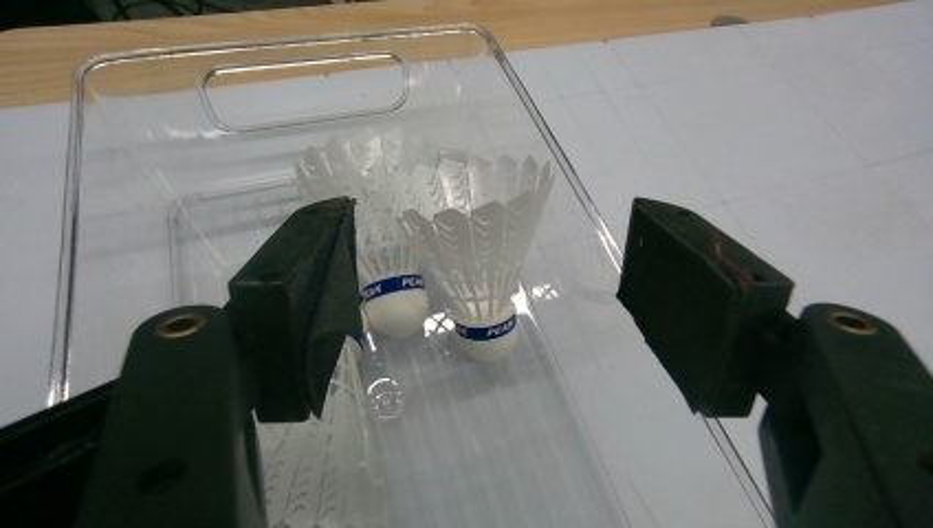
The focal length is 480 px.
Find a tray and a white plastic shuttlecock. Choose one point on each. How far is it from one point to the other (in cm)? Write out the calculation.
Tray: at (549, 436), depth ≈ 19.7 cm
White plastic shuttlecock: at (342, 170), depth ≈ 18.6 cm
Difference across the image ≈ 13.6 cm
Depth difference = 19.7 - 18.6 = 1.1 cm
Straight-line distance = √(difference across the image² + depth difference²) = √(13.6² + 1.1²) = 13.6 cm
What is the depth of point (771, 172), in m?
0.297
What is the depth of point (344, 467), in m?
0.175
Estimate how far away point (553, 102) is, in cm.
30.5
